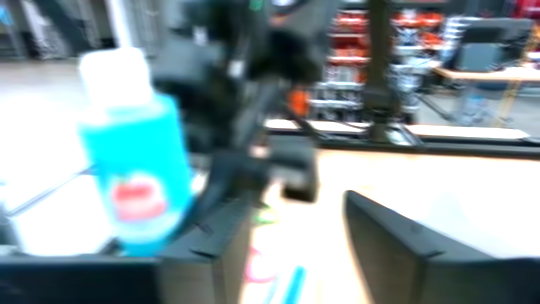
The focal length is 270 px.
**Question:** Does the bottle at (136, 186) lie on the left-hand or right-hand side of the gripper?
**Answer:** left

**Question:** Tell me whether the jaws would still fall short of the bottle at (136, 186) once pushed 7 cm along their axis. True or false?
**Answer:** false

